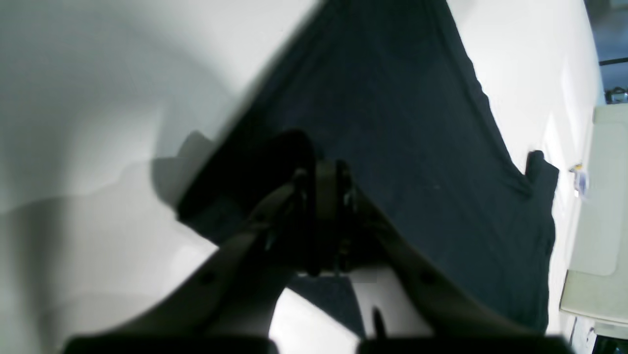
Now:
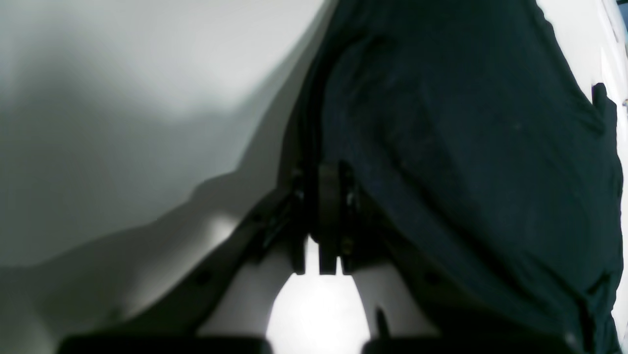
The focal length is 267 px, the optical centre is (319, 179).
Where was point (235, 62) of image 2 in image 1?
[129, 119]
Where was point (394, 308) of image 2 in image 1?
on the gripper
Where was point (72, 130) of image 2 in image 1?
out of view
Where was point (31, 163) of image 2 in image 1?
out of view
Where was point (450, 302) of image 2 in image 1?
on the gripper
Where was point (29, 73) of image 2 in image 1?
out of view
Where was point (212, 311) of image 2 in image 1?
on the gripper
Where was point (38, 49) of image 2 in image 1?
out of view
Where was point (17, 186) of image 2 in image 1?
out of view
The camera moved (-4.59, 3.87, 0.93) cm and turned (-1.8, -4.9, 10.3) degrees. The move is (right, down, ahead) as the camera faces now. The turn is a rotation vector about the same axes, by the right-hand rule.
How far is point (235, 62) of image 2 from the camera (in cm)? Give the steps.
Same point in image 1: (129, 119)
Lens distortion: small
Without the rotation = (129, 119) rotated by (1.8, 4.9, -10.3) degrees = (153, 145)
Parallax in y = 145 - 62 = 83 px
Pixels from centre = 145 - 179 = -34 px
Depth = (focal length · move down - pixels from centre · move ahead) / parallax = (267 · 3.87 - (-34) · 0.93) / 83 = (1033.29 - (-31.62)) / 83 = 1064.91 / 83 = 12.8 cm
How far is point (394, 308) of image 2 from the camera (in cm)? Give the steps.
Same point in image 1: it moves with the camera, so can't triangulate
Depth ≈ 6.7 cm
